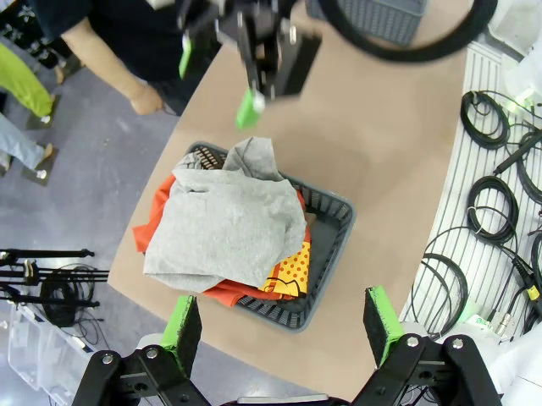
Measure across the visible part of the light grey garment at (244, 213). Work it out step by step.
Actual size ≈ 19.4 cm
Edge pixels: (161, 221), (300, 208)
Size in pixels = √((300 − 161)² + (221 − 208)²) = 140 px
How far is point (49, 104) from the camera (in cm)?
179.0
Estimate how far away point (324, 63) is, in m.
0.652
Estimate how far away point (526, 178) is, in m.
0.661
